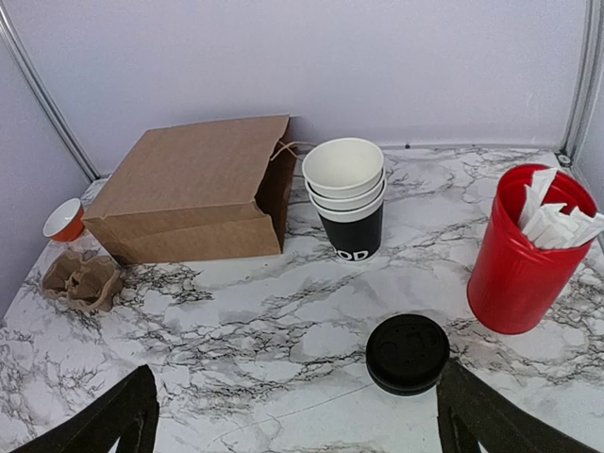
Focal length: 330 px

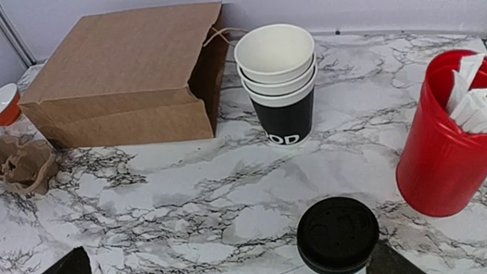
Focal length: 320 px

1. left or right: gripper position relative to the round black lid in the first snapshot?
Left
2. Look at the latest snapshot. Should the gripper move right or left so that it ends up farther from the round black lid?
Left
